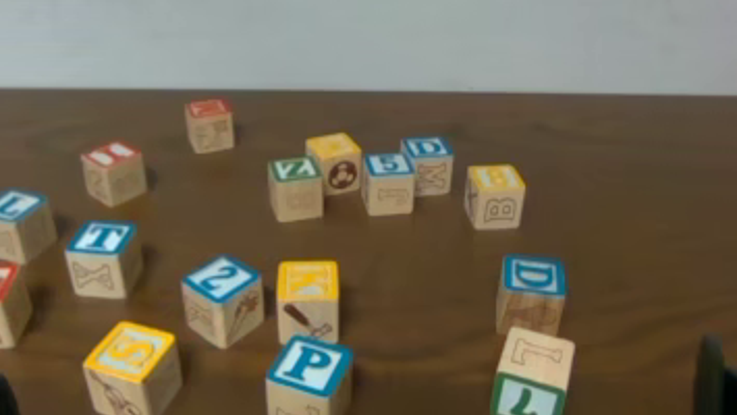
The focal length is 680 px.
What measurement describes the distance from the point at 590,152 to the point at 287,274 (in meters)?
0.303

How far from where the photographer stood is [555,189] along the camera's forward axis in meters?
0.487

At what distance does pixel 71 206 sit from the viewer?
44.7 centimetres

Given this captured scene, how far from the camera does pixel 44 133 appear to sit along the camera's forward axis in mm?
534

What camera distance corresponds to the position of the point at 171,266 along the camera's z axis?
0.397 metres

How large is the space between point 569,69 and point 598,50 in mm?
30

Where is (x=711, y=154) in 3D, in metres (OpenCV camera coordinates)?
(0.274, -0.043, 0.544)

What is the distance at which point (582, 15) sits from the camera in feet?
1.966

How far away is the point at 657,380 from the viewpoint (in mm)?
338

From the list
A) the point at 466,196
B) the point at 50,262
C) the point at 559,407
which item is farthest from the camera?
the point at 466,196

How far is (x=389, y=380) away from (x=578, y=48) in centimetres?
40.9

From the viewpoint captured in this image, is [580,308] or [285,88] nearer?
[580,308]

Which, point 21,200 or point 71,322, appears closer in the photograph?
point 71,322

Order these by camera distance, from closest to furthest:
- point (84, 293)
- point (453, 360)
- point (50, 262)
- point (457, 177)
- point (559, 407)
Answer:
point (559, 407) < point (453, 360) < point (84, 293) < point (50, 262) < point (457, 177)

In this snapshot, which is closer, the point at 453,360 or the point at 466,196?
the point at 453,360

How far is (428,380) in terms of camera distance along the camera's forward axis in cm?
33.0

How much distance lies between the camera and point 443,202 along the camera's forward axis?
1.531 feet

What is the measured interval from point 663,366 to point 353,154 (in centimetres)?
22.6

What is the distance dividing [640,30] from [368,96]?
25.2cm

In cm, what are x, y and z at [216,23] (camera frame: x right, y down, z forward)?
(-13.4, -16.2, 58.7)

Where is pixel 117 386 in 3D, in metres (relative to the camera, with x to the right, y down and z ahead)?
(-0.108, 0.077, 0.288)

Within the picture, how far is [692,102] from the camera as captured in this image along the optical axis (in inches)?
24.88

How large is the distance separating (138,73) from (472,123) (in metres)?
0.304
